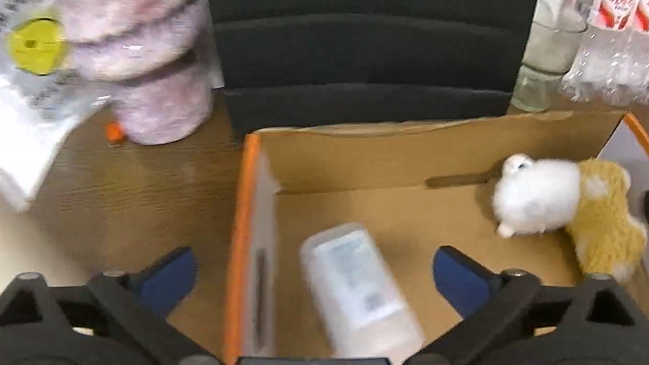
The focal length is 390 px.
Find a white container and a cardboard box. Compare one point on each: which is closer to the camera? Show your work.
White container: at (360, 293), depth: about 19.6 cm
Cardboard box: at (244, 222), depth: about 22.5 cm
Compare the depths: 19.6 < 22.5
Closer to the camera: white container
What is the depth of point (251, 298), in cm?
21.4
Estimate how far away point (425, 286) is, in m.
0.26
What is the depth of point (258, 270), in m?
0.24
